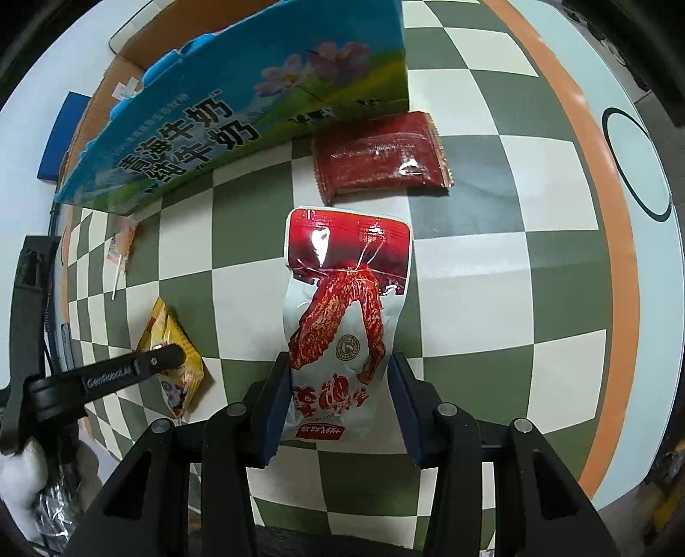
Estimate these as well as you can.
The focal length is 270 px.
What does the white-and-red bag measure across? Answer in centimetres. Tell me briefly.

That'd be about 5.0 cm.

Camera-to-white-and-red bag range? Answer in centimetres. Tell me briefly.

Depth: 11.2 cm.

